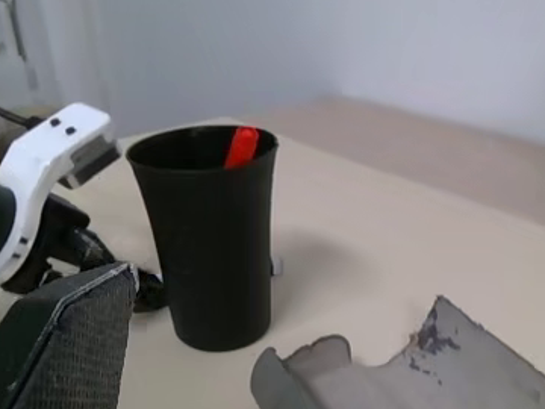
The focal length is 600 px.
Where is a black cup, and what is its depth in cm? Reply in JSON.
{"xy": [223, 261], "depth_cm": 30.3}
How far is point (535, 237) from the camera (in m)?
0.446
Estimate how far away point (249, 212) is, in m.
0.296
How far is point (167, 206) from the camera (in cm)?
29.5
